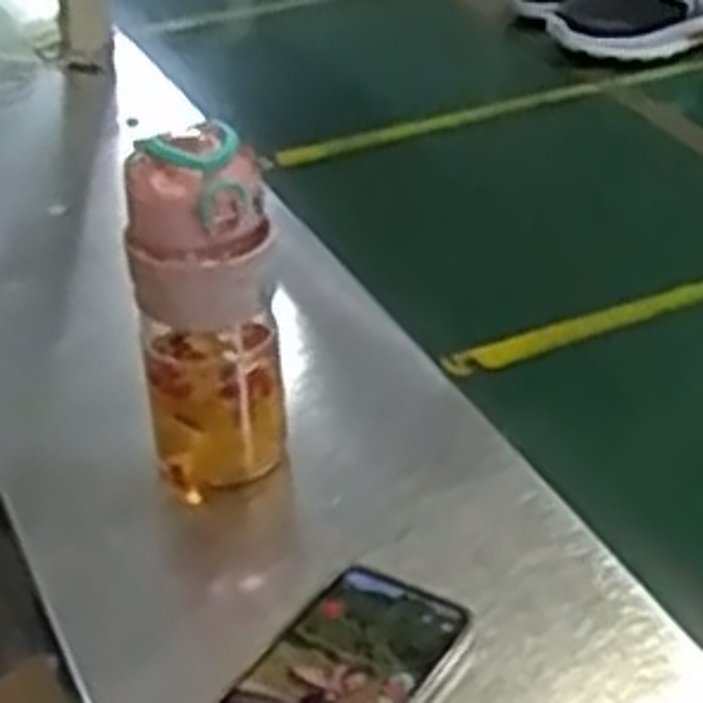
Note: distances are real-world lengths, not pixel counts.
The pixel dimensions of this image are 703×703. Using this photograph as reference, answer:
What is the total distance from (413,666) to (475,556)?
79 millimetres

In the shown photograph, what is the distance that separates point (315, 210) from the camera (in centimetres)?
117.5

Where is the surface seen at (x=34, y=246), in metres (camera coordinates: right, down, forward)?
(-0.223, -0.074, 1.014)

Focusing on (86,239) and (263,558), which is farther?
(86,239)

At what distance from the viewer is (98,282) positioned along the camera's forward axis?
3.126 ft

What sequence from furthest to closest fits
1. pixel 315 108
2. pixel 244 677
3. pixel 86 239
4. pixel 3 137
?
pixel 315 108, pixel 3 137, pixel 86 239, pixel 244 677

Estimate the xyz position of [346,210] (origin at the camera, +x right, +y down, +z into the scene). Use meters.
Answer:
(-0.004, -0.116, 1.177)

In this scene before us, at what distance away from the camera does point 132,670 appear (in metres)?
0.692

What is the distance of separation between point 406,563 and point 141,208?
0.217 metres

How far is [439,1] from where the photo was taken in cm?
144.5

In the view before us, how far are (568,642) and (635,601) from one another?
0.146ft

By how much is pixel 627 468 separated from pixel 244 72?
731 millimetres

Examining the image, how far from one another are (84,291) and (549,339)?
31.0 centimetres

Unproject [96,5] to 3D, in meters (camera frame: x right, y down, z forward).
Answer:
(-0.234, -0.317, 1.315)

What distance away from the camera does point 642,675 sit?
0.646 meters

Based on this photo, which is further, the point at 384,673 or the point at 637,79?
the point at 637,79

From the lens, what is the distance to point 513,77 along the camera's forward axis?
4.672 feet

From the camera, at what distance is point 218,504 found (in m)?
0.797

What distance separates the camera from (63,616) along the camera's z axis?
0.726 metres

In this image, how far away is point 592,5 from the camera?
130.6 centimetres

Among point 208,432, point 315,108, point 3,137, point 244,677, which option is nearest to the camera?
point 244,677

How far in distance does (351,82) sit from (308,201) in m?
0.306

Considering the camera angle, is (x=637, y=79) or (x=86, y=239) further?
(x=637, y=79)
